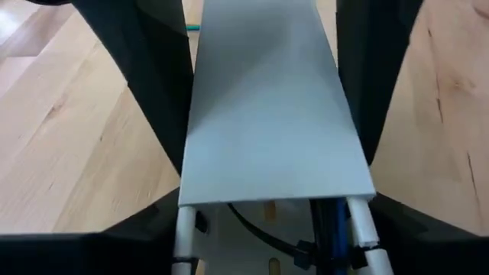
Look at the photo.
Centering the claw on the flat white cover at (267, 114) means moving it 0.1 inches left and 1.4 inches up.
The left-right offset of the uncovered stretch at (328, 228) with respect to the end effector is 0.7 inches right.
